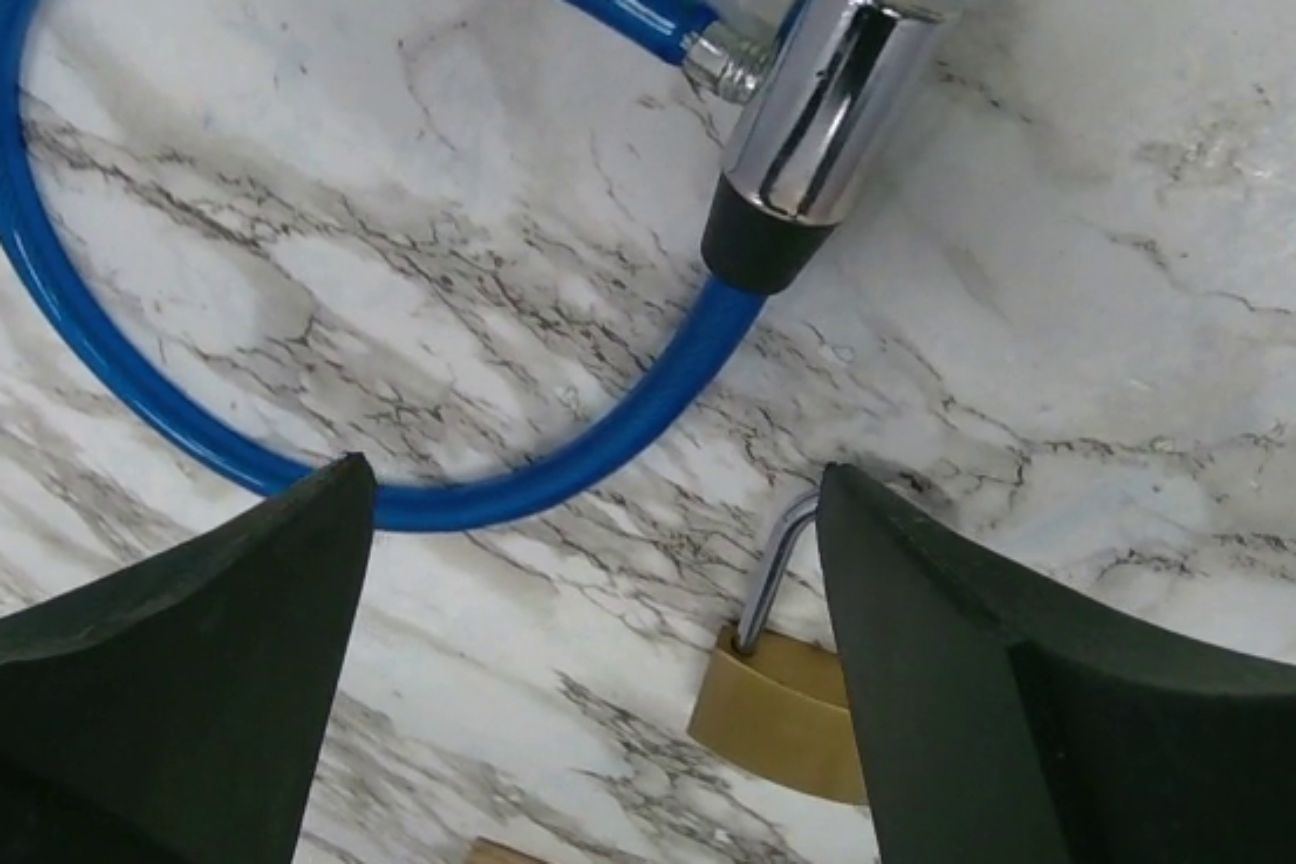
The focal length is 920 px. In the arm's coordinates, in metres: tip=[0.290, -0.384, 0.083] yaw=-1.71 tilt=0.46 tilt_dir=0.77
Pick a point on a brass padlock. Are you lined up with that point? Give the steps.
Brass padlock: pixel (772, 712)
Where the gripper would land: (698, 326)
Error right in the picture ≈ 0.026 m
Error up in the picture ≈ -0.119 m
Picture right, in the arm's axes = (cos(yaw), sin(yaw)) = (cos(-1.71), sin(-1.71)) = (-0.139, -0.990)
Picture up, in the arm's axes = (-sin(yaw), cos(yaw)) = (0.990, -0.139)
Move = error right × picture right + error up × picture up = 0.026 × (-0.139, -0.990) + (-0.119) × (0.990, -0.139) = (-0.121, -0.009) m
Goal = tip + move = (0.290, -0.384) + (-0.121, -0.009) = (0.169, -0.393) m
Distance to move = √((-0.121)² + (-0.009)²) = 0.121 m
Lined up (within 0.02 m)? 0.121 ≥ 0.02, so no
